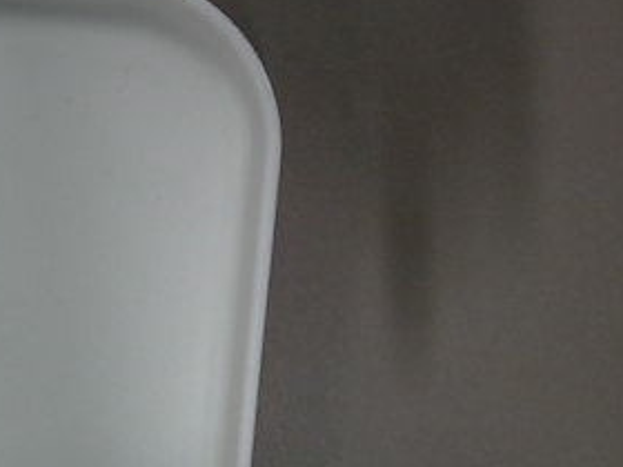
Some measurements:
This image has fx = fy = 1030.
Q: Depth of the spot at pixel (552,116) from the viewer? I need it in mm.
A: It's about 229 millimetres away.
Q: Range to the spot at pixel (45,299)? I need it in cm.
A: 22.3 centimetres from the camera.
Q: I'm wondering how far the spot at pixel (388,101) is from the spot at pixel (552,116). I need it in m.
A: Around 0.036 metres.
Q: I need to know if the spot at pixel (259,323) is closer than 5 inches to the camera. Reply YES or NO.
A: NO
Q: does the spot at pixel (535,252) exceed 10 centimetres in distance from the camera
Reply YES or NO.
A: YES
